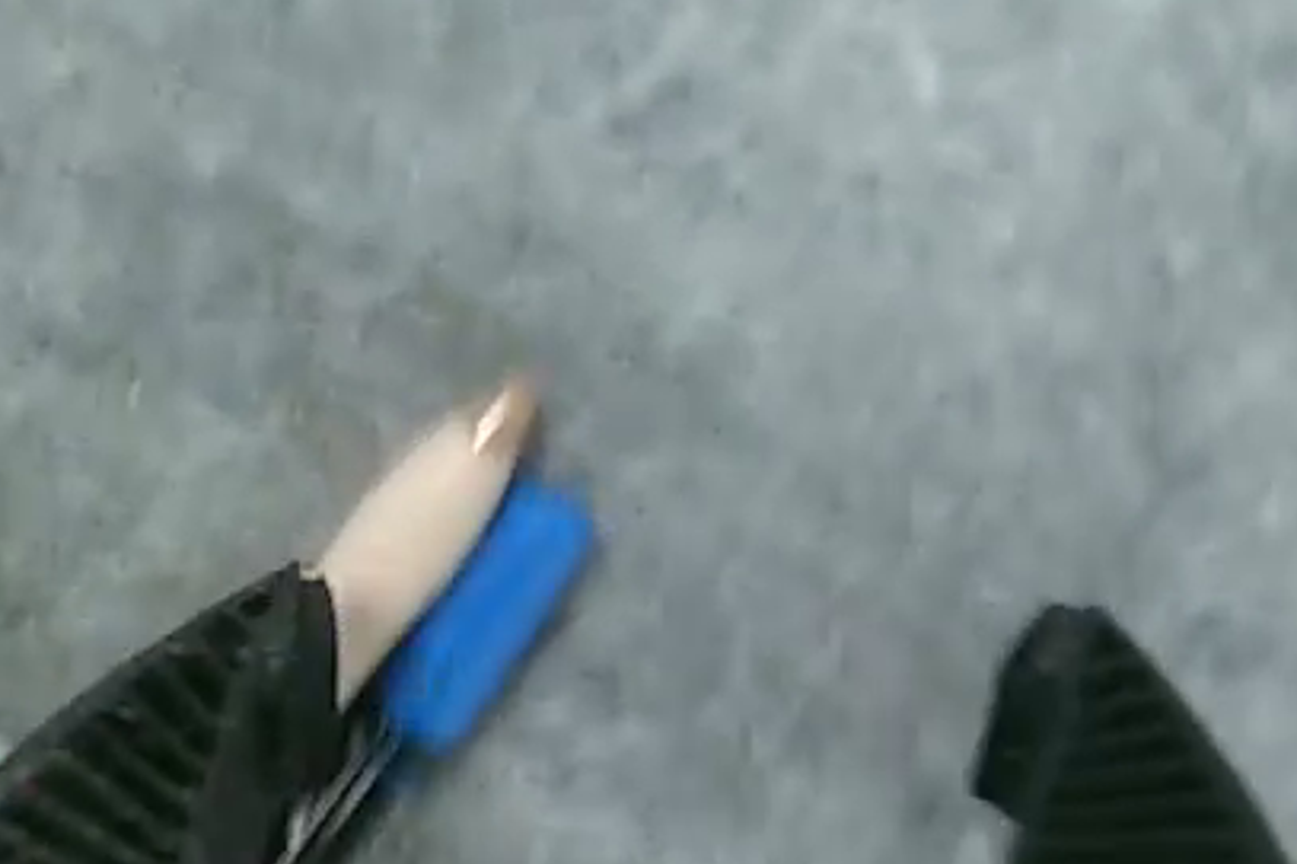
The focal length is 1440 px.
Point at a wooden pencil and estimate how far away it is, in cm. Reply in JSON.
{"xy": [431, 502], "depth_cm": 12.8}
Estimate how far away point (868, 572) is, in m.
0.137
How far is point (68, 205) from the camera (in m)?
0.129
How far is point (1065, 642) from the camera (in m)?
0.117
